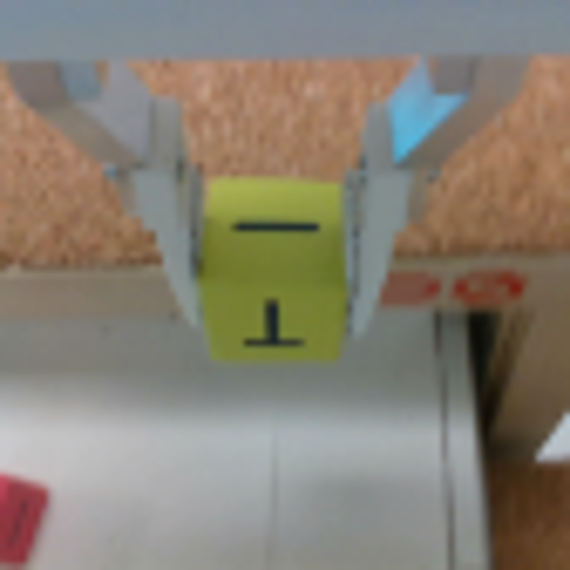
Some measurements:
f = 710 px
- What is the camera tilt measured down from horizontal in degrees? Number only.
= 62
